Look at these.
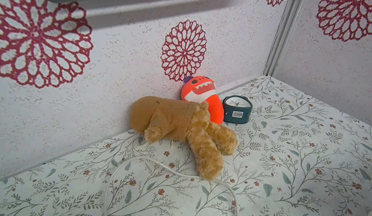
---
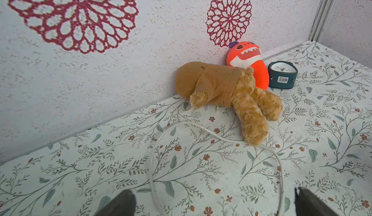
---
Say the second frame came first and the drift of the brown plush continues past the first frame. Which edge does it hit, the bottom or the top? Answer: the bottom
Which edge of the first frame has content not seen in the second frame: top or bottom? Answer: top
